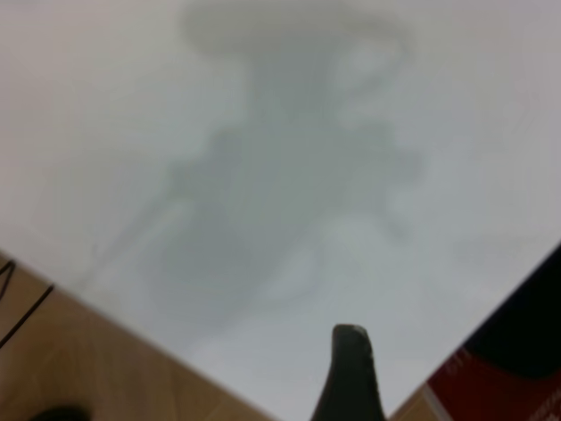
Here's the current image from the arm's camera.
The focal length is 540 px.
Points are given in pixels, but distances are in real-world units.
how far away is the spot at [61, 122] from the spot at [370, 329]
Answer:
about 250 mm
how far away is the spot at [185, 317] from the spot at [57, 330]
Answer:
about 447 mm
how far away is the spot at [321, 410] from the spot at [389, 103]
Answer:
about 277 mm
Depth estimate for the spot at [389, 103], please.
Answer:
about 342 mm
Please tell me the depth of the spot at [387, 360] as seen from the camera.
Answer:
about 410 mm
